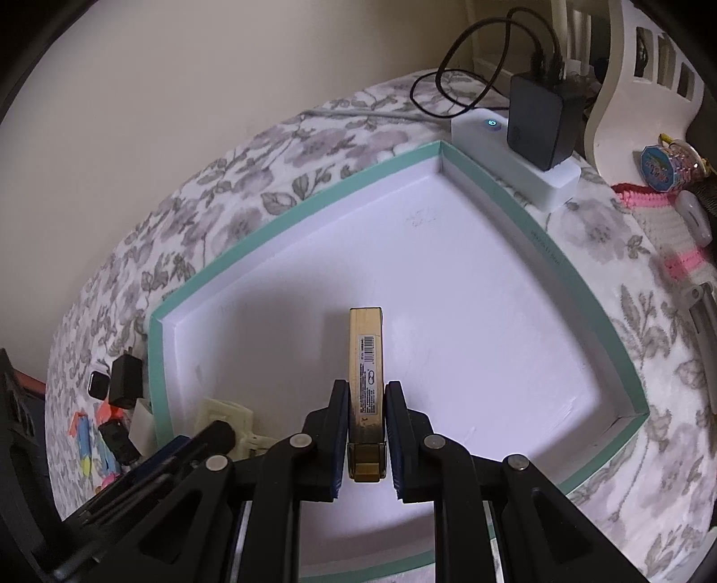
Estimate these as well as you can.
1. Find which of pixel (x=570, y=274) and pixel (x=297, y=132) lies farther from the camera.
pixel (x=297, y=132)
2. Find which of pixel (x=403, y=113) and pixel (x=153, y=373) lies farther from the camera.
pixel (x=403, y=113)
3. Find which of pixel (x=516, y=358) and pixel (x=216, y=372) lies farther from the camera.
pixel (x=216, y=372)
4. how far apart pixel (x=516, y=358) and pixel (x=153, y=373)
Round it.
approximately 26 centimeters
